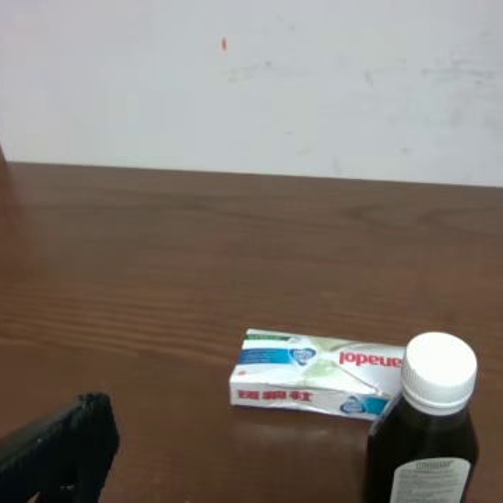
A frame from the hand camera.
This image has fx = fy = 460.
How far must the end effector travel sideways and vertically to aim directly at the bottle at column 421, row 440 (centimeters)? 4.3 cm right and 8.4 cm down
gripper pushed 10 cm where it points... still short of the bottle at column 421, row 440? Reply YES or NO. NO
